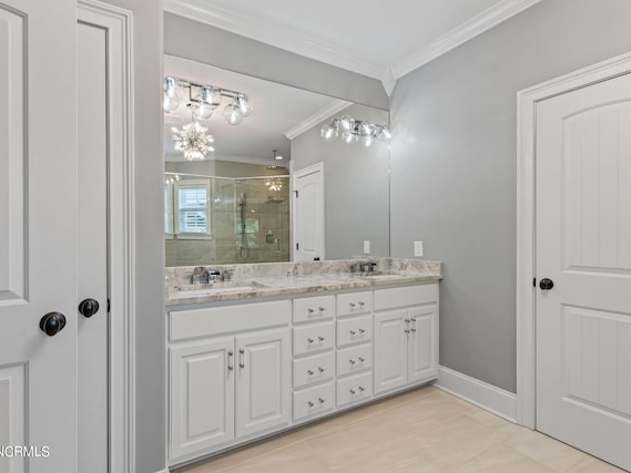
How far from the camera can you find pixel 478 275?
2465mm

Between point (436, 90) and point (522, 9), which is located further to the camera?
point (436, 90)

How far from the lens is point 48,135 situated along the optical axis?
1127 millimetres

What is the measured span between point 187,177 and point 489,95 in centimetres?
210

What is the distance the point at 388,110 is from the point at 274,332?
7.45 feet

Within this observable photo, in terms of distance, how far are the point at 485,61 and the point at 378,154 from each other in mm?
1045

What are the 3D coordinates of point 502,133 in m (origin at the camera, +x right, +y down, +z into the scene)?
(1.22, -0.68, 2.31)

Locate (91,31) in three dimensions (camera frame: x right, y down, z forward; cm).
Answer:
(-92, -85, 140)

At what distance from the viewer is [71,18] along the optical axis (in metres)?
1.15

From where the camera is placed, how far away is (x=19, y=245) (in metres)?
1.09

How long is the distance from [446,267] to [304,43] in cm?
201

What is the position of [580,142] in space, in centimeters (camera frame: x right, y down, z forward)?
(145, -52, 195)

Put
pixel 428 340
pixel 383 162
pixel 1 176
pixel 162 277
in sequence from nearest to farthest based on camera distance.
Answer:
pixel 1 176 → pixel 162 277 → pixel 428 340 → pixel 383 162

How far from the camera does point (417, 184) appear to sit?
2.91 metres

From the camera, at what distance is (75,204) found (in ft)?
3.89

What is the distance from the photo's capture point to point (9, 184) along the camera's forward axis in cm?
107

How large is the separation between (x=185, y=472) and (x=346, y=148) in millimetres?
2511

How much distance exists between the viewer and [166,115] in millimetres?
2155

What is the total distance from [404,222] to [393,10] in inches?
61.9

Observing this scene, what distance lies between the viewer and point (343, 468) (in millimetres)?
1777

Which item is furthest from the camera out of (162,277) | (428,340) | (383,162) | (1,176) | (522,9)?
(383,162)

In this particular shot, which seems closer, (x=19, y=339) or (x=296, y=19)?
(x=19, y=339)

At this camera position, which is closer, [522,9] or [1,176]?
[1,176]
